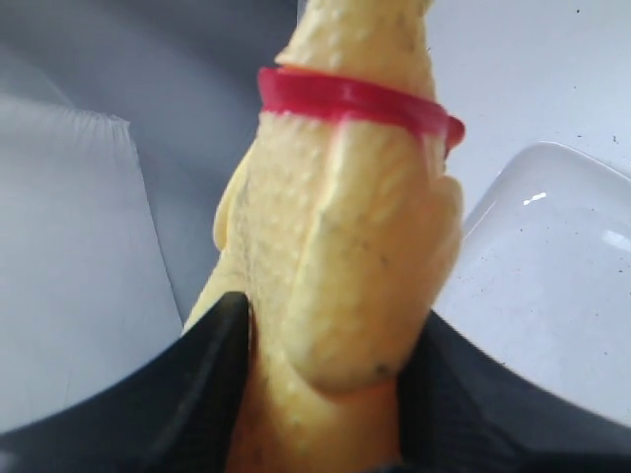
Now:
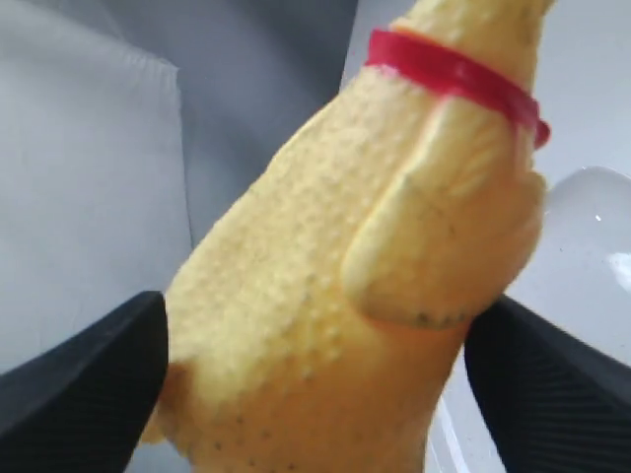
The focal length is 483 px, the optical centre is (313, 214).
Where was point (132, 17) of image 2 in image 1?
[73, 81]
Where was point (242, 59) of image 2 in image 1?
[191, 101]
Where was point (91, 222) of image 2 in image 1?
[67, 293]
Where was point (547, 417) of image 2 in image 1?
on the gripper
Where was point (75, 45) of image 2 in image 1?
[20, 120]
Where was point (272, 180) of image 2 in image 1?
moved
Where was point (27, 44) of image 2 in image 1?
out of view
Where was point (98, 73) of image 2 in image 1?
[48, 143]
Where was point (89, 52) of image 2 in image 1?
[35, 124]
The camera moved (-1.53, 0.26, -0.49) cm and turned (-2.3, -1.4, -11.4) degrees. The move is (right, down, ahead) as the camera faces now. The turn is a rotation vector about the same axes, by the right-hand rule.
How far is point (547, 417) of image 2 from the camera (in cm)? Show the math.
Same point in image 1: it moves with the camera, so can't triangulate
Estimated depth ≈ 8.6 cm
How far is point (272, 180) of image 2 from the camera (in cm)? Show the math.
Same point in image 1: it moved, so can't triangulate
Estimated depth ≈ 11.2 cm
